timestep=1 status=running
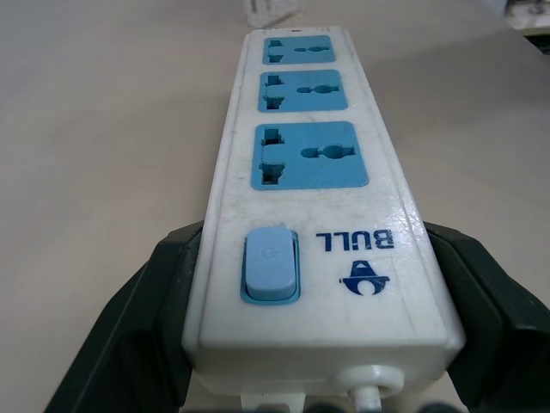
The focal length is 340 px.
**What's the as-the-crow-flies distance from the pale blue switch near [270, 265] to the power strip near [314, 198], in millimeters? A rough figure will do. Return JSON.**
{"value_mm": 25}

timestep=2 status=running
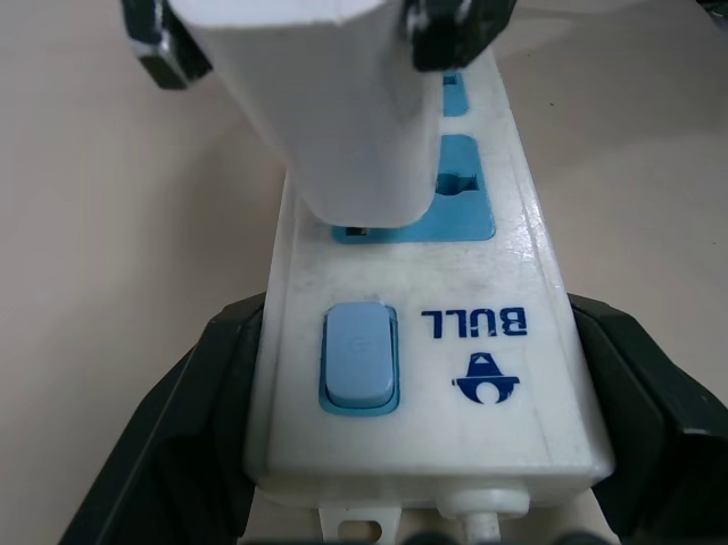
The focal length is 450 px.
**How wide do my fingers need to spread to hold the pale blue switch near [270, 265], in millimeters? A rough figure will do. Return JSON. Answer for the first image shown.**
{"value_mm": 10}

